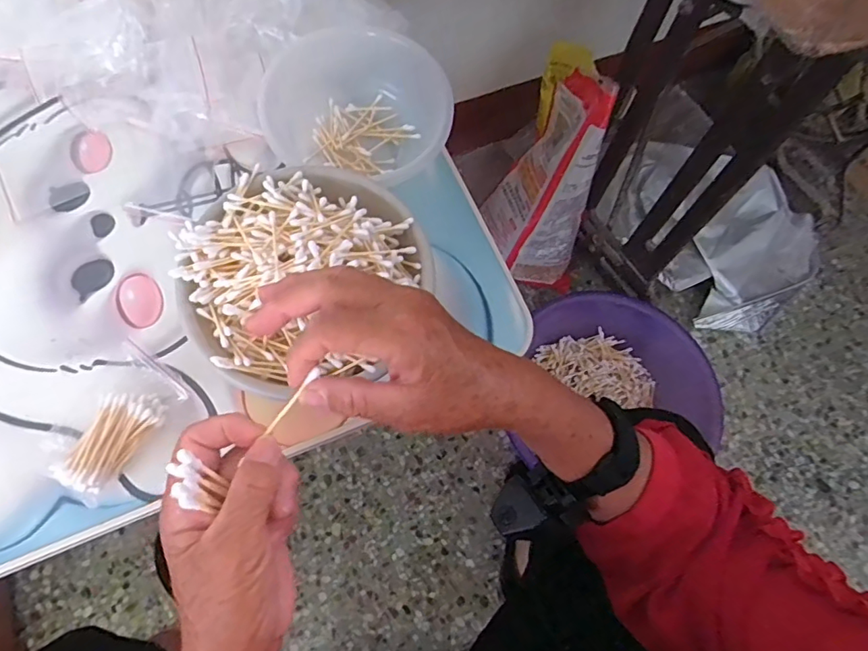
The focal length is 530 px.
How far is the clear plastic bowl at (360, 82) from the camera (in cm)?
51.1
